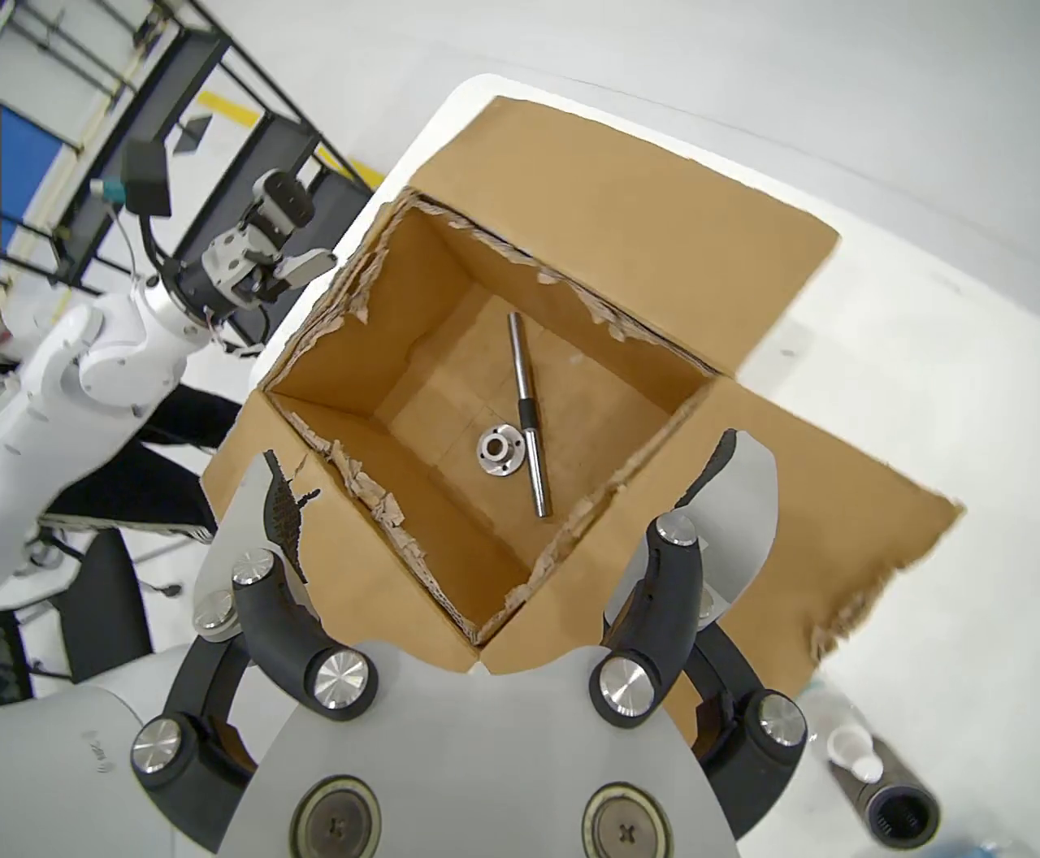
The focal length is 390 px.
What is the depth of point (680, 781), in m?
0.049
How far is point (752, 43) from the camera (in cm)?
100.8
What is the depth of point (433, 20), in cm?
156.0
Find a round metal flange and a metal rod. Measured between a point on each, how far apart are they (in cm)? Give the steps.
Round metal flange: pixel (500, 448), depth ≈ 42.6 cm
Metal rod: pixel (525, 394), depth ≈ 41.4 cm
Difference across the image ≈ 6.3 cm
Depth difference = 42.6 - 41.4 = 1.2 cm
Straight-line distance = √(difference across the image² + depth difference²) = √(6.3² + 1.2²) = 6.4 cm
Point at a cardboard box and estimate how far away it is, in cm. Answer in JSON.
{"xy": [644, 269], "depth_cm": 24.6}
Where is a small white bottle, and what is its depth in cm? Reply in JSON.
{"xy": [839, 737], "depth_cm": 20.5}
